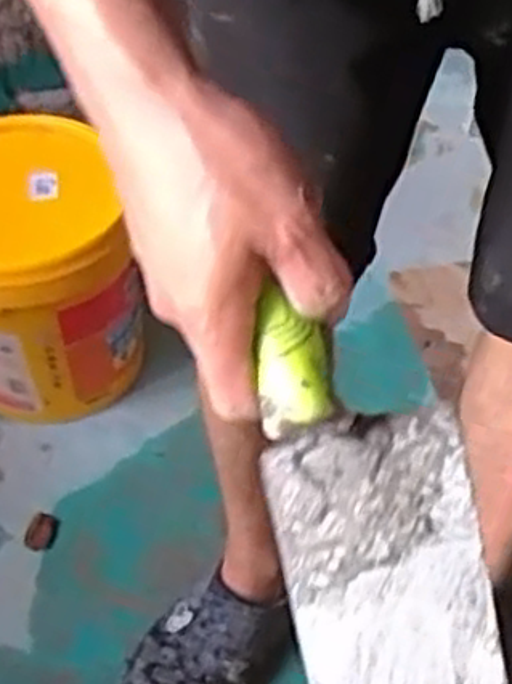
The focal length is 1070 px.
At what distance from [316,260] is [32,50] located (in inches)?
46.34

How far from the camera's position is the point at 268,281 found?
43.0cm

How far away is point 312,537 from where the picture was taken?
19.26 inches

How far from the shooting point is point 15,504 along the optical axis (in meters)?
1.125

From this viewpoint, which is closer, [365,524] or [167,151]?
[167,151]

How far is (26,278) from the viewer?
3.471 feet

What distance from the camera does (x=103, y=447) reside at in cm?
117.1

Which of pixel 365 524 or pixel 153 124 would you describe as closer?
pixel 153 124

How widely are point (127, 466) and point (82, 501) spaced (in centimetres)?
6.3

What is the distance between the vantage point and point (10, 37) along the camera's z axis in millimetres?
1482

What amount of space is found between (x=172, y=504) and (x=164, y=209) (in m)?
0.728

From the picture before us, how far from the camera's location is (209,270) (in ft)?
1.347

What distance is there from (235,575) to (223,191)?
629 mm

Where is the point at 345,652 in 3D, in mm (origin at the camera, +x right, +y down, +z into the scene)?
(41, 141, 474)

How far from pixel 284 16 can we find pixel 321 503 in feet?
0.894

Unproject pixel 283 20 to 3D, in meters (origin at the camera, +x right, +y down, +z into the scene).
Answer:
(0.015, -0.171, 0.603)

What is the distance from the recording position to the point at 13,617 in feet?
3.409

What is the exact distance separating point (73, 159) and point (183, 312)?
0.752 metres

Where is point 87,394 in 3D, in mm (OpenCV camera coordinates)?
(-185, 58, 1178)

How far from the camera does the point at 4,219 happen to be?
110.5cm
